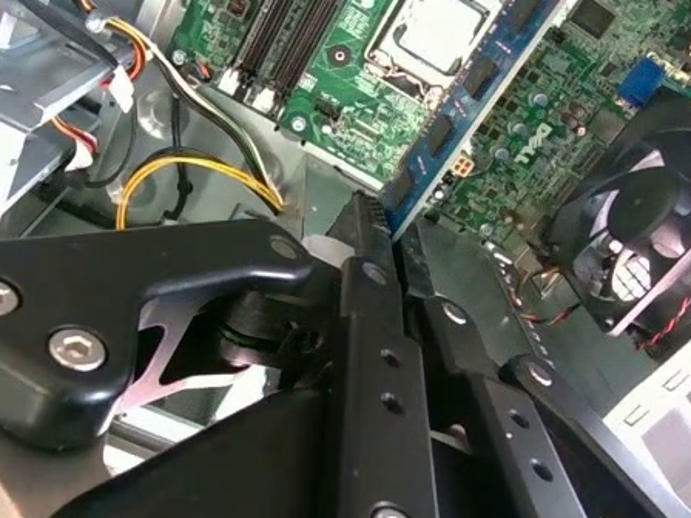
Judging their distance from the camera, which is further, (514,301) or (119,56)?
(514,301)

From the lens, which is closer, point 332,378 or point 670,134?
point 332,378

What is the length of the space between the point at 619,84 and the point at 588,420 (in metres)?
0.281

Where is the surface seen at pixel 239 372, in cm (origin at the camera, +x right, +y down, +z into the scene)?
(-1.9, 2.1, 11.2)

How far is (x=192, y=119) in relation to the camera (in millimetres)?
350

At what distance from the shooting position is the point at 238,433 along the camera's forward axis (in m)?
0.077

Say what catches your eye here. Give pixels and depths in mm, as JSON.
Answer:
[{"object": "strip", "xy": [485, 88], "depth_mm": 151}]

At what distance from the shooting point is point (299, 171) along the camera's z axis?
0.353m

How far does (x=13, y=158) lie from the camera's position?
0.199 meters

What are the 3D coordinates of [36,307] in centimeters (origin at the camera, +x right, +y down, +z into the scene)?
(-3.9, 0.6, 7.6)

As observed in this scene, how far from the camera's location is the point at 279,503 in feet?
0.232

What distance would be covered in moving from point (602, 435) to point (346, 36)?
0.265m

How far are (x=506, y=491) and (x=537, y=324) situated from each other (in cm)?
26.0

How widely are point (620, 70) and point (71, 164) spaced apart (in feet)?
0.954

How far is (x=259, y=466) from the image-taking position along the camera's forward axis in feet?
0.243

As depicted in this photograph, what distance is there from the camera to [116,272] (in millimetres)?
89

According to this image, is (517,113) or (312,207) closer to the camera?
(312,207)

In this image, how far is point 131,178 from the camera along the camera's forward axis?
0.311 m
